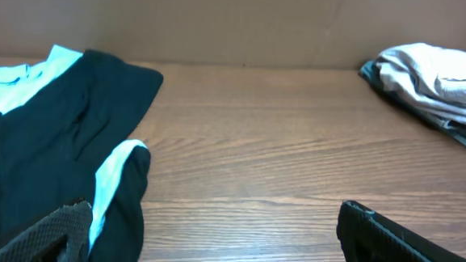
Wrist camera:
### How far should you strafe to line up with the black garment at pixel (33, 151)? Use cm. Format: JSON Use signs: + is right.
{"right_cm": -25.9}

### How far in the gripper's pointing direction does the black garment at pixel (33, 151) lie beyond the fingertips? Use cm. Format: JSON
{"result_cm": 24.1}

